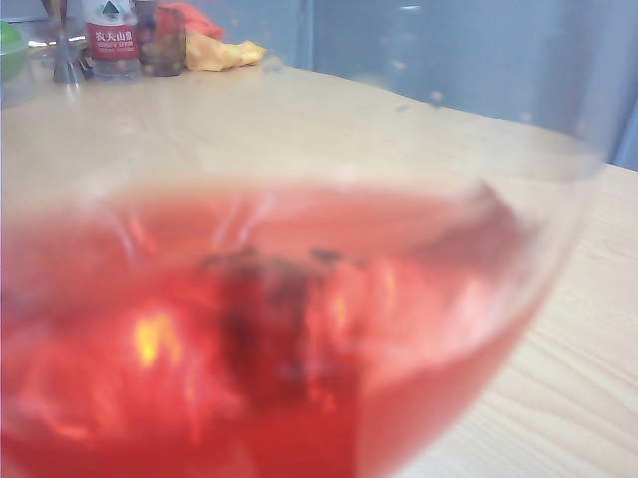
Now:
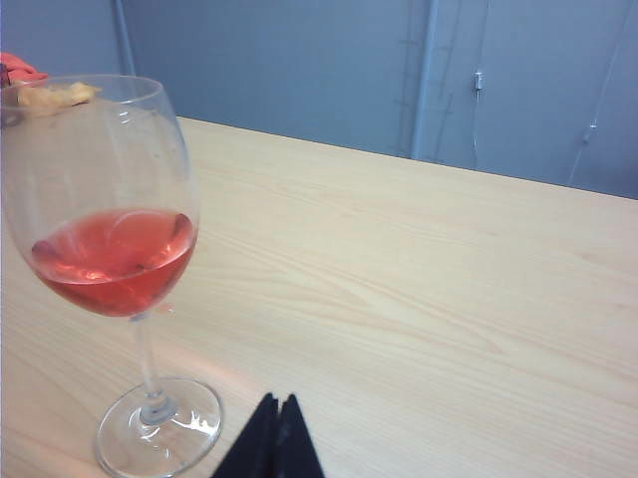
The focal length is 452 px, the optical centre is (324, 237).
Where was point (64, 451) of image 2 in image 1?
out of view
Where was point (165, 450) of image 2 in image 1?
out of view
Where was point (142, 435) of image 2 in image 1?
out of view
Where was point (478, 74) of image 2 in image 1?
out of view
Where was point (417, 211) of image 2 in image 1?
out of view
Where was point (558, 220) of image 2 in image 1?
out of view
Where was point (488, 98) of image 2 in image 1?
out of view
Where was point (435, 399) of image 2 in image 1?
out of view
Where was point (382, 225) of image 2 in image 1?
out of view
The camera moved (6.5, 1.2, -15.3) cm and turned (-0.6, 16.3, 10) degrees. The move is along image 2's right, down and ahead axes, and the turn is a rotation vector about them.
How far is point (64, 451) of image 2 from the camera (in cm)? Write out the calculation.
Match in image 1: out of view, so can't triangulate
Depth by eye: about 26.4 cm
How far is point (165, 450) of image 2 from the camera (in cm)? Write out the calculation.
Match in image 1: out of view, so can't triangulate
Depth by eye: about 26.7 cm
